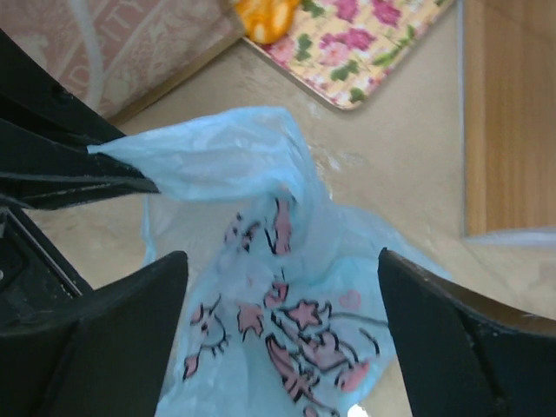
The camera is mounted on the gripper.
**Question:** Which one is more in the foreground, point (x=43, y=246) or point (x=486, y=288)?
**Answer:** Point (x=486, y=288)

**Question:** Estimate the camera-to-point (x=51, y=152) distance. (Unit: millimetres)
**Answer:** Around 136 mm

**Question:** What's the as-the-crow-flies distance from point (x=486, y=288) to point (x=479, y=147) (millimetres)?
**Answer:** Around 155 mm

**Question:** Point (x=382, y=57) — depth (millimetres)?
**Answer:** Around 410 mm

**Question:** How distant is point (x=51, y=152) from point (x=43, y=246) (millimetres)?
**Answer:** Around 369 mm

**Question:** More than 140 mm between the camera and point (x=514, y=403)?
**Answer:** No

